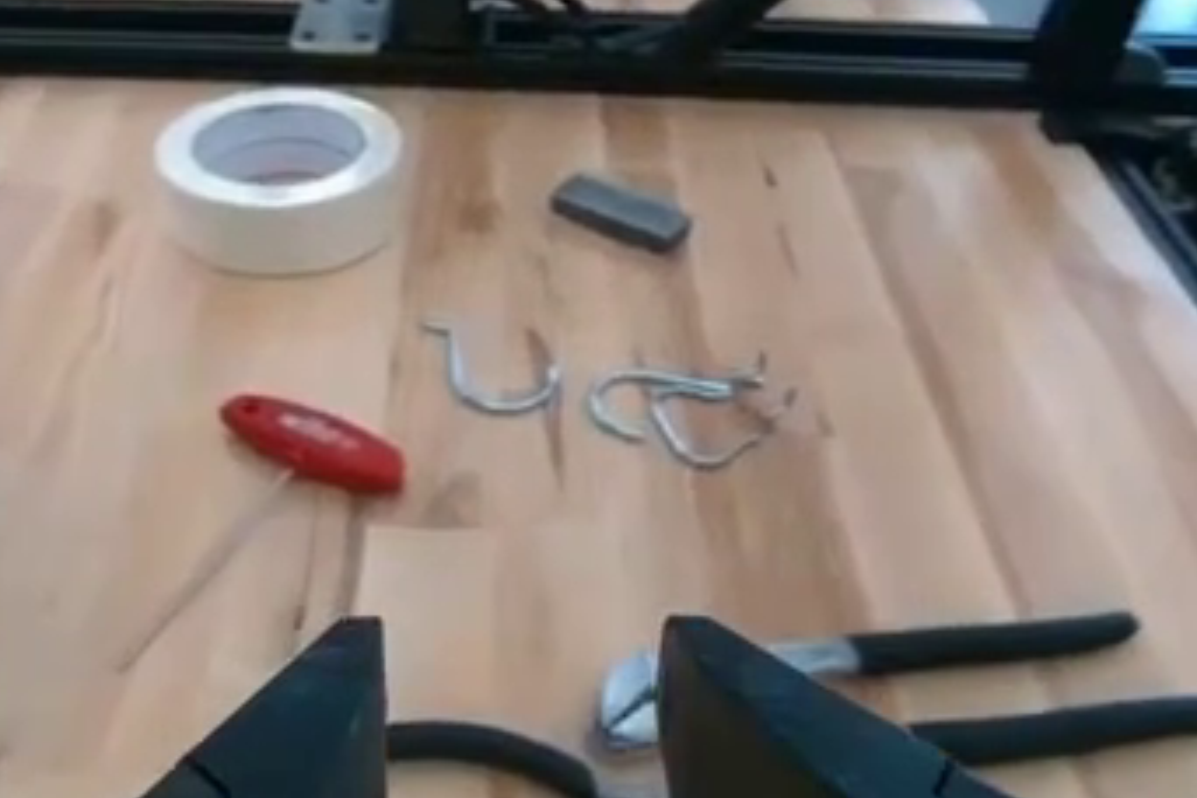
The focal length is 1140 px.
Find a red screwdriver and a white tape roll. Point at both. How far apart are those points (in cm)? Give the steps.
Red screwdriver: pixel (323, 453), depth ≈ 41.7 cm
White tape roll: pixel (274, 159), depth ≈ 57.2 cm
Offset in the image plane ≈ 15.8 cm
Depth offset = 57.2 - 41.7 = 15.5 cm
Straight-line distance = √(offset in the image plane² + depth offset²) = √(15.8² + 15.5²) = 22.1 cm
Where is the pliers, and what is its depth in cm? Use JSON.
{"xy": [1069, 733], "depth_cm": 33.7}
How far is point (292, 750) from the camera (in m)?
0.076
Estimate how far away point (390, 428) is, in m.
0.447
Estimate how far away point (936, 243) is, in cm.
54.9
